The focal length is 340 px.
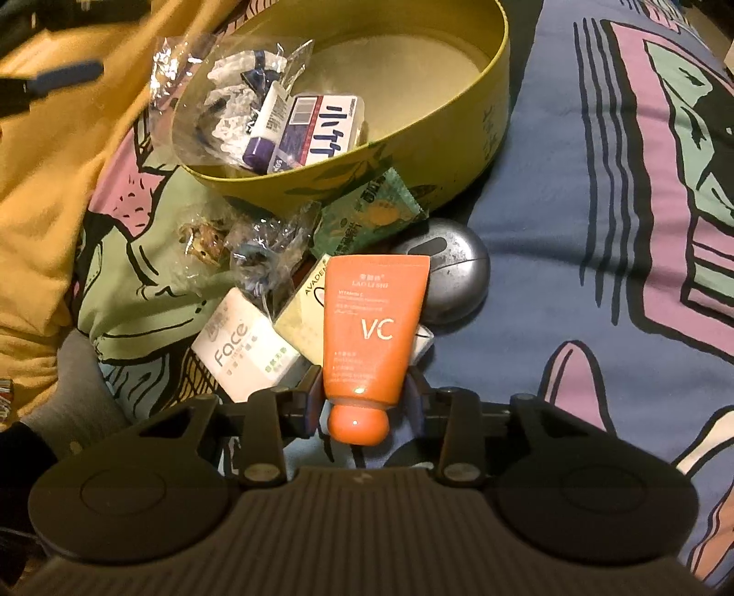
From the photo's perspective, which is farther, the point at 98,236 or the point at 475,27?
the point at 98,236

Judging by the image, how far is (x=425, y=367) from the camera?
18.8 cm

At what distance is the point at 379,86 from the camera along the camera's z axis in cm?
26.6

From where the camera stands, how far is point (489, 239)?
19.5 cm

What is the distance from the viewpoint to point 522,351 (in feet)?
0.564

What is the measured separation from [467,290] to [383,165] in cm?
7.8

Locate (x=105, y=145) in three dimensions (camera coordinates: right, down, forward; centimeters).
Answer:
(-36.8, -21.0, 35.1)

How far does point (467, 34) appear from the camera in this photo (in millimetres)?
235

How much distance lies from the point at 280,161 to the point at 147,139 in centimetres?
31.3

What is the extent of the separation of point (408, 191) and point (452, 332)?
0.082 metres

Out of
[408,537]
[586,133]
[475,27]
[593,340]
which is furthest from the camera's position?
[475,27]

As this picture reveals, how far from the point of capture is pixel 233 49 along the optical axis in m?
0.254

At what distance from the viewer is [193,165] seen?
212mm

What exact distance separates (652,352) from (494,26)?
0.246 m

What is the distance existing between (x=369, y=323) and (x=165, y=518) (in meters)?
0.105

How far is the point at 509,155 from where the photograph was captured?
0.210 metres

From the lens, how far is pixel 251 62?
0.261 metres

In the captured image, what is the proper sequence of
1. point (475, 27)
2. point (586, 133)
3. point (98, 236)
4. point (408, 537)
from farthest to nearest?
1. point (98, 236)
2. point (475, 27)
3. point (586, 133)
4. point (408, 537)

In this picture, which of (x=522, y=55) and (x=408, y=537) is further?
(x=522, y=55)

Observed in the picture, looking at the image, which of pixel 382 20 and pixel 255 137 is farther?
pixel 382 20

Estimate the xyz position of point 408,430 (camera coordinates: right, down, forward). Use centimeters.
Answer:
(2.5, 7.5, 17.2)

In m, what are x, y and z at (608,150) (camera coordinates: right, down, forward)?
(0.173, -0.100, 0.179)

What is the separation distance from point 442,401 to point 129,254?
34.8 cm
